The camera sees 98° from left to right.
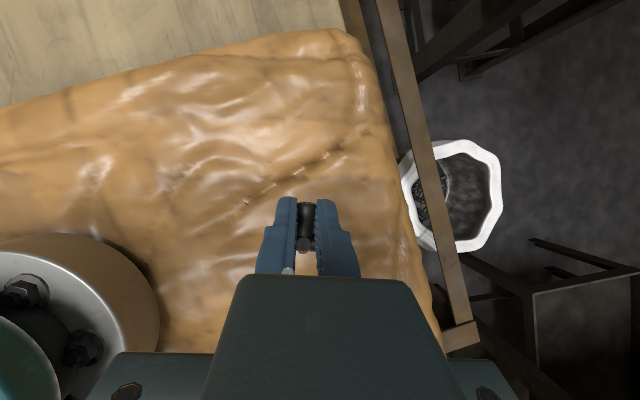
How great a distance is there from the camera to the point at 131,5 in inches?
9.65

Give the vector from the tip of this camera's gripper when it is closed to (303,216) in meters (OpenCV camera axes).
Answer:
(-0.001, 0.003, -0.009)

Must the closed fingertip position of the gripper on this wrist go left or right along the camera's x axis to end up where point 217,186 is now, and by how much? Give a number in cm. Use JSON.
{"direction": "left", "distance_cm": 7.3}

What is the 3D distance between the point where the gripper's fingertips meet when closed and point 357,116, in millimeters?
103

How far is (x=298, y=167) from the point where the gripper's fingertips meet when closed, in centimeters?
7.0

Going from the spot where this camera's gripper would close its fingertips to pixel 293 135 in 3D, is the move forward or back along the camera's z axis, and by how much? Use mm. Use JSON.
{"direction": "forward", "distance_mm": 51}

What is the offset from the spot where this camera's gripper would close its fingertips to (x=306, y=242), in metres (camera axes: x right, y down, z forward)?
(0.001, 0.018, -0.007)

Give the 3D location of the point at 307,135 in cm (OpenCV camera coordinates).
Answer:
(-1.0, -5.1, 22.1)

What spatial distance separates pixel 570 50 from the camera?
0.689m

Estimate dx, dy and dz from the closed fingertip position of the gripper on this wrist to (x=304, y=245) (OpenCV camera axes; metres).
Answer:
(-0.001, 0.020, -0.007)

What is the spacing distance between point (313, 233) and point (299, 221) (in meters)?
0.012

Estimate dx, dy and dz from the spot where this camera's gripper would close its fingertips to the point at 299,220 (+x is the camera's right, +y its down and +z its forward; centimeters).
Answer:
(-0.4, 0.6, -0.7)

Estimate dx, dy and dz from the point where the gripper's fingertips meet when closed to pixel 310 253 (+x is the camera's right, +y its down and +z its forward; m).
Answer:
(0.000, 0.039, 0.067)

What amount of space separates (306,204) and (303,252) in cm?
3.0

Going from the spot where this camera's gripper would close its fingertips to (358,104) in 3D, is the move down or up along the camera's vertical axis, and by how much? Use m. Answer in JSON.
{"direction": "up", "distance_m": 0.084}

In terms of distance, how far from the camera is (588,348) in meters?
0.545

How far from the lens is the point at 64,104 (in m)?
0.204

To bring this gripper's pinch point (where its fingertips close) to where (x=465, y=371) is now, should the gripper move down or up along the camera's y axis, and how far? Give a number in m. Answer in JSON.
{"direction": "down", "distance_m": 0.030}

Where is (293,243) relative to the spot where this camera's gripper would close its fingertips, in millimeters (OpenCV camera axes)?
(-3, 12, -50)
